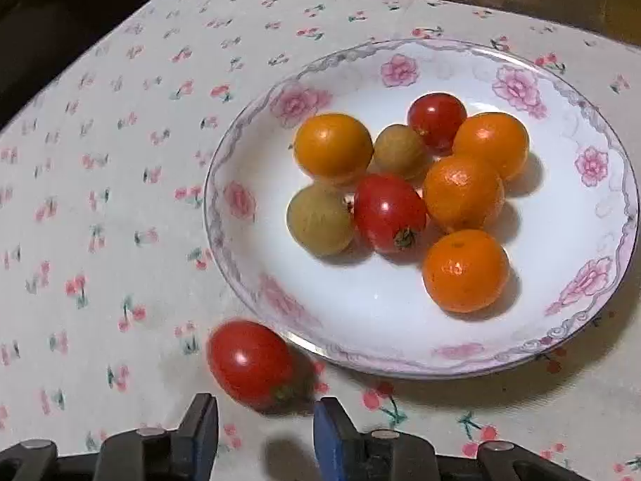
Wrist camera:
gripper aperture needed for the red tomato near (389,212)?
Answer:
3.0 cm.
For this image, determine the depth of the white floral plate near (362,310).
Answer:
21.0 cm.
